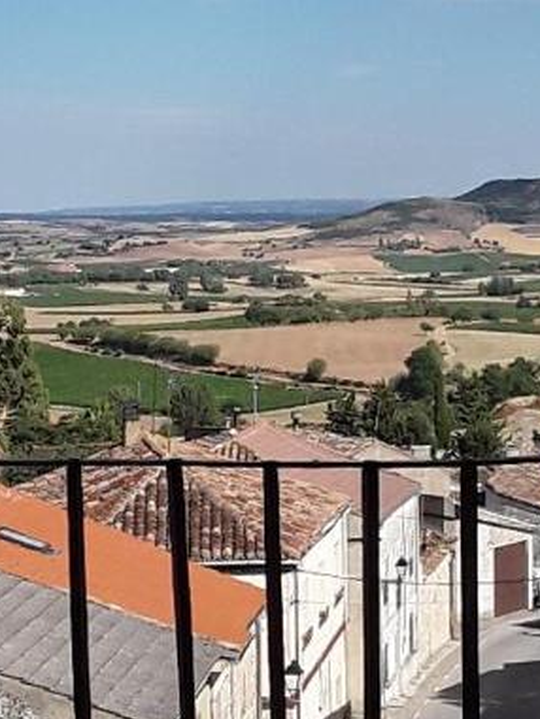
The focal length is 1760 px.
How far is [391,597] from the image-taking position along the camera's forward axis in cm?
1787

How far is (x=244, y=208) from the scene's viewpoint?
47.0 m

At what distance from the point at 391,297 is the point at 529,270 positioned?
3.10m

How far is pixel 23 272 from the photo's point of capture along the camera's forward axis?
117 feet

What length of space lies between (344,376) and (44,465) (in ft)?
93.0

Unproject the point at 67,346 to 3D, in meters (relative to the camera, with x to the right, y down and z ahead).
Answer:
(-3.46, -0.23, 29.99)

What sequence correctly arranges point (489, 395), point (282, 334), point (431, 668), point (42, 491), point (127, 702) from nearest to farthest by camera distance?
point (127, 702), point (42, 491), point (431, 668), point (489, 395), point (282, 334)

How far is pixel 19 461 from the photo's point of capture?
2.82 metres

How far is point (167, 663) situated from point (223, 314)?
24159 mm

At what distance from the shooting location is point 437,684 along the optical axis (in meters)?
22.6

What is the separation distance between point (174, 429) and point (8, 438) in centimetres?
242

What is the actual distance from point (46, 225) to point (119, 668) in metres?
32.6

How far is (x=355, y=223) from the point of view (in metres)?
39.8

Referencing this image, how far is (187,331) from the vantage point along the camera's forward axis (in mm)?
32761

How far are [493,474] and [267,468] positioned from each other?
16043 mm

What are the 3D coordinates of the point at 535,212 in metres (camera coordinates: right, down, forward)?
(5.07, -2.81, 34.31)

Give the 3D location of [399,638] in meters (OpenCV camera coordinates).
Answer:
(1.49, 3.21, 20.23)

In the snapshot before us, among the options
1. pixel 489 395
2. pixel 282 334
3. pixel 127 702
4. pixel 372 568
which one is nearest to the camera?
pixel 372 568

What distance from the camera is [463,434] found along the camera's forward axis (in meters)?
23.1

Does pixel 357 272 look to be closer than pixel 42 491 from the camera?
No

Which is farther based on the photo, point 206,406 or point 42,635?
point 206,406

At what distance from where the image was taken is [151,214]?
45482mm
